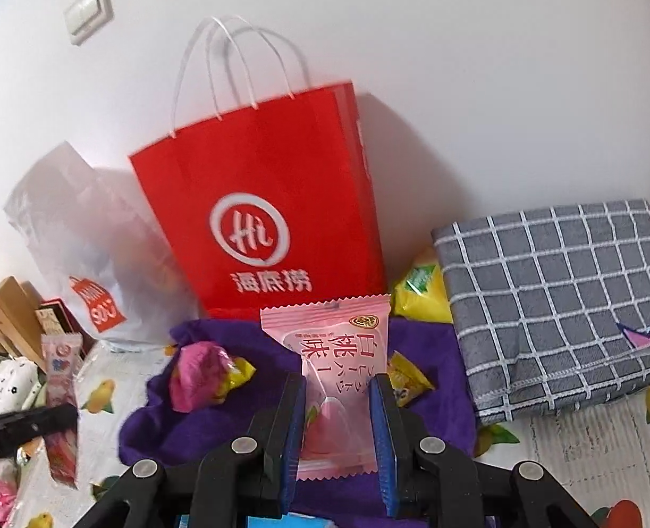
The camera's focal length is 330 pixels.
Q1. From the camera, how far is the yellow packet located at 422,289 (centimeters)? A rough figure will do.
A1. Approximately 35 centimeters

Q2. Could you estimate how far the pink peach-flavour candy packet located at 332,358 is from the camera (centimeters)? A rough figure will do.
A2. Approximately 12 centimeters

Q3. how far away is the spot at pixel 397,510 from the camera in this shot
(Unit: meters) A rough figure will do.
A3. Approximately 0.06 meters

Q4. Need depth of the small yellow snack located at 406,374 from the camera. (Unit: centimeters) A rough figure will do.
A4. Approximately 27 centimeters

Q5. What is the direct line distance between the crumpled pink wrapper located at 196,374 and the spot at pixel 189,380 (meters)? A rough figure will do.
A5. Approximately 0.01 meters

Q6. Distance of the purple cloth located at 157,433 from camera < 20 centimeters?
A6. No

